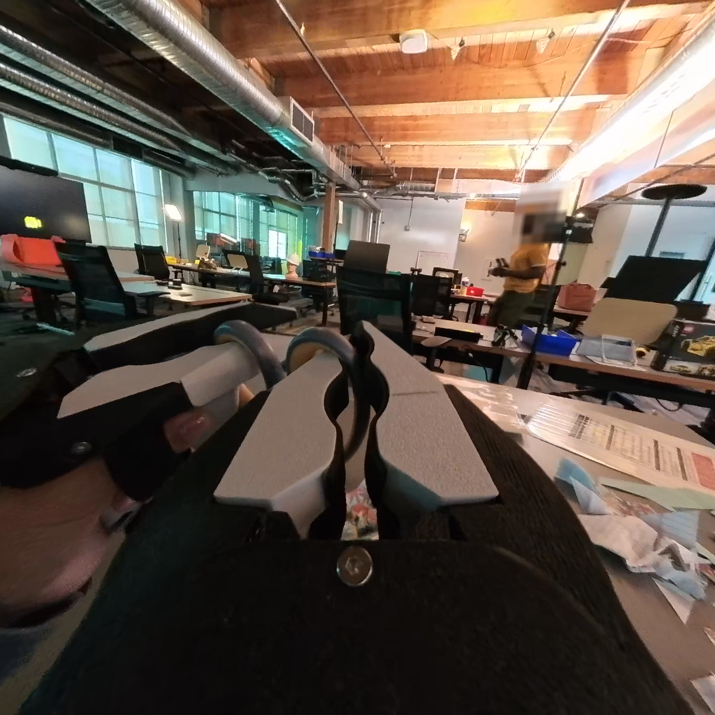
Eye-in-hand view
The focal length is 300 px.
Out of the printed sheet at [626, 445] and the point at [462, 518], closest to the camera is the point at [462, 518].
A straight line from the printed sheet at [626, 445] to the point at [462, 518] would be 0.59 metres long.
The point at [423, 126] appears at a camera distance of 4.97 metres.
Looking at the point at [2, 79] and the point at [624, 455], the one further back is the point at [2, 79].
